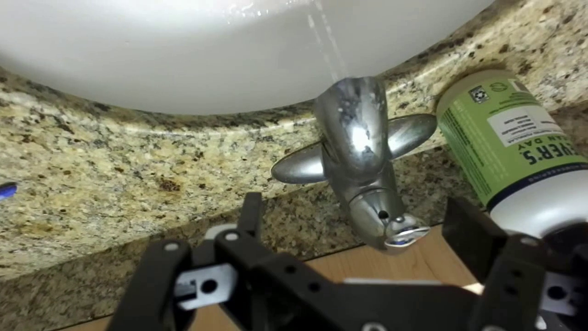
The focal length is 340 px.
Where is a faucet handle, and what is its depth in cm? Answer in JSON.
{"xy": [406, 233], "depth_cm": 18.1}
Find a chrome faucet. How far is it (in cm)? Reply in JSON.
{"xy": [354, 134], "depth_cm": 19.0}
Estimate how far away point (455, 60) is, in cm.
25.5
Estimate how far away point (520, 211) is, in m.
0.22
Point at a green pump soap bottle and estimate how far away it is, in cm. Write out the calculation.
Position in the image: (510, 134)
Opposite edges: (469, 74), (563, 228)
Span in the image = sqrt((563 - 469)^2 + (228 - 74)^2) = 180 px
Real span: about 12.6 cm
Distance from the camera = focal length * real span / span in the image = 340 * 12.6 / 180 = 23.8 cm
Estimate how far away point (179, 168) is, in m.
0.31
